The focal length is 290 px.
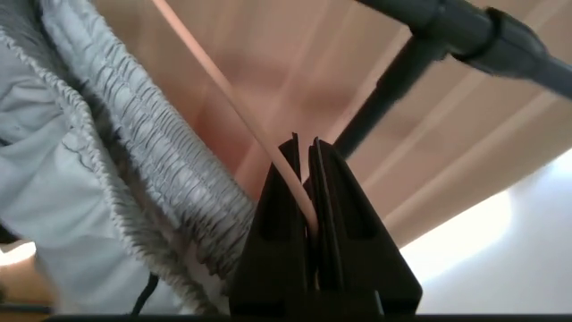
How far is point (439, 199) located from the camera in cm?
86.8

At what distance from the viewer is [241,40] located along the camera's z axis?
489 mm

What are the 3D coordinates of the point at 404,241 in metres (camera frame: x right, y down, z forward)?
(0.427, 0.284, 1.026)

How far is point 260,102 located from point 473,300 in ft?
2.721

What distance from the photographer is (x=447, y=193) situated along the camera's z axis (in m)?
0.853

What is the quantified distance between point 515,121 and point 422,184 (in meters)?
0.275

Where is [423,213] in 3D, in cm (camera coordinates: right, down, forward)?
(44.5, 16.7, 92.3)

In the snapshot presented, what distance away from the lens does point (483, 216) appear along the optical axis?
0.820 metres

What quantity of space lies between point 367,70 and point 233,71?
27.2 centimetres

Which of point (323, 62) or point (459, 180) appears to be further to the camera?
point (459, 180)

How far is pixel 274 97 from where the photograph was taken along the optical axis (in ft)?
1.998

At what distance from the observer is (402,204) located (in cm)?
91.8

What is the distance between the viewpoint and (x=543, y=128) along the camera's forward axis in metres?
0.658

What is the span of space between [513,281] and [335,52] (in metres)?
0.765

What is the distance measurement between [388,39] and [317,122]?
232mm

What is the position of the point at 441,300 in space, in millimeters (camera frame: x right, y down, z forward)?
(493, 440, 900)

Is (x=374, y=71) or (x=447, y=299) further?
(x=447, y=299)

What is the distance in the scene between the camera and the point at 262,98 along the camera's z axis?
1.988ft

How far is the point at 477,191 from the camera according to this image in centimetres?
80.4

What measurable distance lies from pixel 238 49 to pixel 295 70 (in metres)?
0.118

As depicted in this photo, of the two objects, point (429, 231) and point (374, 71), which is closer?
point (374, 71)
